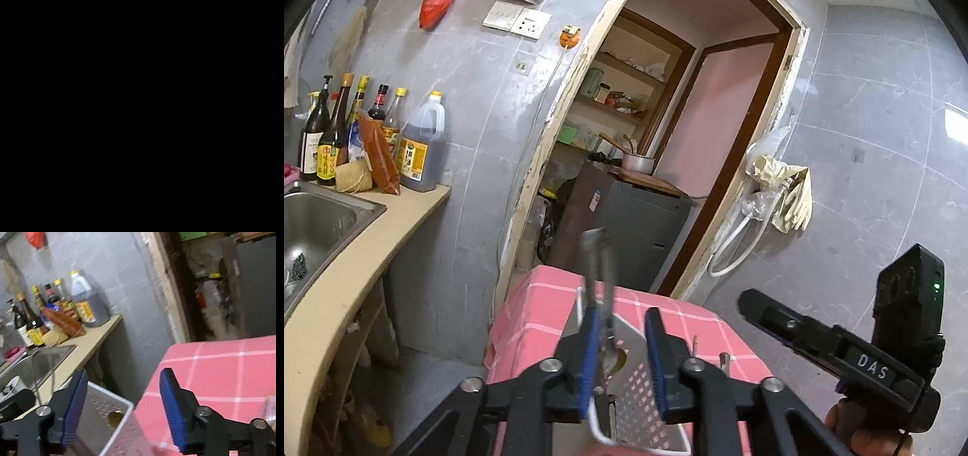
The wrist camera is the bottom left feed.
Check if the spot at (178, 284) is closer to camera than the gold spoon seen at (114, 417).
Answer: nope
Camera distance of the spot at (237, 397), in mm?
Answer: 311mm
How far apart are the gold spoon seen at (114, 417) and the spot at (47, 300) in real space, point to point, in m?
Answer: 0.842m
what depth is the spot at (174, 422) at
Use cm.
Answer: 8.9cm
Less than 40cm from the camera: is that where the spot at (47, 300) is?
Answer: nope
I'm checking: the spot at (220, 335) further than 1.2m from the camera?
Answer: yep
